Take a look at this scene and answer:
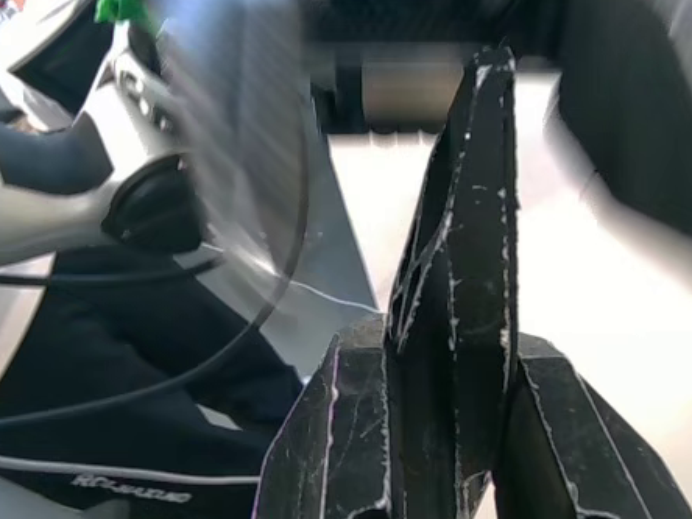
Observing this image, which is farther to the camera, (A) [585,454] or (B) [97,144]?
(B) [97,144]

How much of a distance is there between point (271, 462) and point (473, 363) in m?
0.025

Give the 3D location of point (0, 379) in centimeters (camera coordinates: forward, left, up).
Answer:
(57.6, 30.8, -10.8)

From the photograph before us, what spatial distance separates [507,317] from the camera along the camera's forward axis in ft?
0.226

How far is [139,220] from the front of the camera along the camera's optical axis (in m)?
0.273

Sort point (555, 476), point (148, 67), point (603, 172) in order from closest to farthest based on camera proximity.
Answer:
point (555, 476) → point (603, 172) → point (148, 67)

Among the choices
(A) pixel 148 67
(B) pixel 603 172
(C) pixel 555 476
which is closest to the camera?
(C) pixel 555 476

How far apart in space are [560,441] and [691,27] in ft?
0.175

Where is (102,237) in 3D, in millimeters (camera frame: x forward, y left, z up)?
(281, 107, 9)

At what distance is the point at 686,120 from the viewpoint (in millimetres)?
73

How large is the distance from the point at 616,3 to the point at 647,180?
0.090 ft

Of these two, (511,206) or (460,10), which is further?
(460,10)

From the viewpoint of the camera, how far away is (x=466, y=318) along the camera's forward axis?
0.069m

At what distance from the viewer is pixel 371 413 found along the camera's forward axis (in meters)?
0.066

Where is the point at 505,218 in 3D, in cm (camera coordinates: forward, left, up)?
(6.8, -1.8, 0.4)

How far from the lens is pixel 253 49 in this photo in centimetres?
7.7

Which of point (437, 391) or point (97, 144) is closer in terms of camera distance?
point (437, 391)

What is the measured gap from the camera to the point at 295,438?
66 millimetres

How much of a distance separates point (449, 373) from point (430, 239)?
0.052 ft

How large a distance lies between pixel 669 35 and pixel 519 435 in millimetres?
54

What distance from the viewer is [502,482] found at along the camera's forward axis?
73 millimetres

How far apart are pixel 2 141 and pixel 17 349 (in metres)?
0.381

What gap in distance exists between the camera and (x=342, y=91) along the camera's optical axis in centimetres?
11.9
